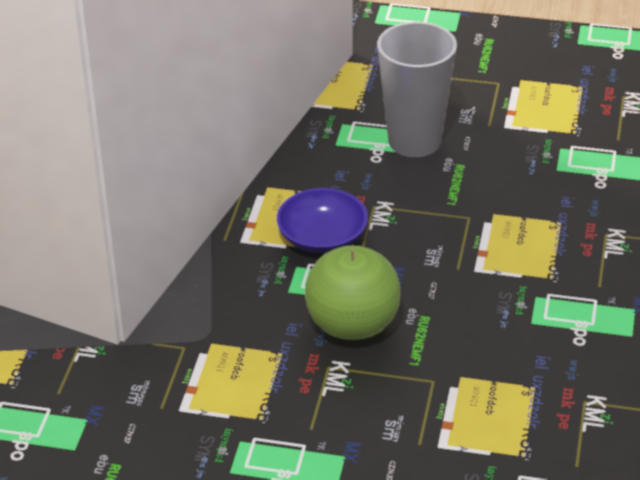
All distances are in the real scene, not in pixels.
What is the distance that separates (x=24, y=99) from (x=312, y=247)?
0.321 metres

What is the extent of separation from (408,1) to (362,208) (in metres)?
1.681

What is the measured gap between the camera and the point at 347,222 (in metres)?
1.616

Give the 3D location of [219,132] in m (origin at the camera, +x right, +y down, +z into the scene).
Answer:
(-0.090, -0.096, 1.572)

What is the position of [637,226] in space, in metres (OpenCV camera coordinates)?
(0.292, -0.012, 1.614)

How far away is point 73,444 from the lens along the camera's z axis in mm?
1421

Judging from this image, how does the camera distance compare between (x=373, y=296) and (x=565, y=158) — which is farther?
(x=565, y=158)

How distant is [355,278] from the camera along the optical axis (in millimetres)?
1460

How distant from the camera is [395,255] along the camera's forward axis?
1589 mm

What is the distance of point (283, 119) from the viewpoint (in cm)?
170.3

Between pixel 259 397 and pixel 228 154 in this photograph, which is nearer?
pixel 259 397

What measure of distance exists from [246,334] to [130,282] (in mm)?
110

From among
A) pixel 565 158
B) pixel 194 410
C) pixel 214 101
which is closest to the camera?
pixel 194 410

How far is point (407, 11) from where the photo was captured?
1888 millimetres

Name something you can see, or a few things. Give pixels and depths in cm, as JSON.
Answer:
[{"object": "bowl", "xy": [321, 219], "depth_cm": 162.2}]

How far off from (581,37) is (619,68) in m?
0.065

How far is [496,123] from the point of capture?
5.693ft

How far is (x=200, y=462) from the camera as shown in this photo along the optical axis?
1404 mm
